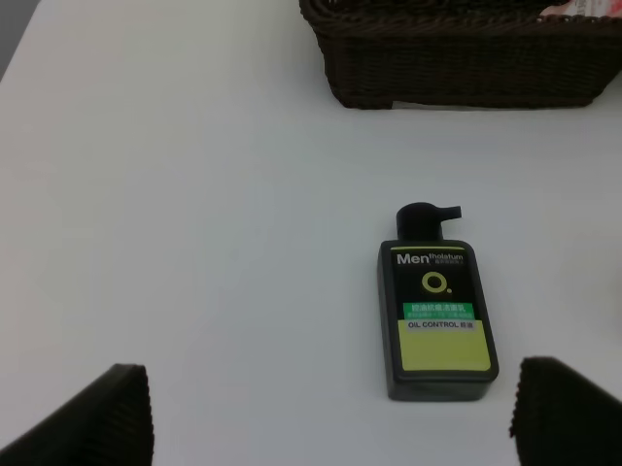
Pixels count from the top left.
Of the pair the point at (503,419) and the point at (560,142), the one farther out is the point at (560,142).
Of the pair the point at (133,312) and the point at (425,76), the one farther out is the point at (425,76).
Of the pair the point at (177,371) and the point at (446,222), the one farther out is the point at (446,222).
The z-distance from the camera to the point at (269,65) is 22.3 inches.
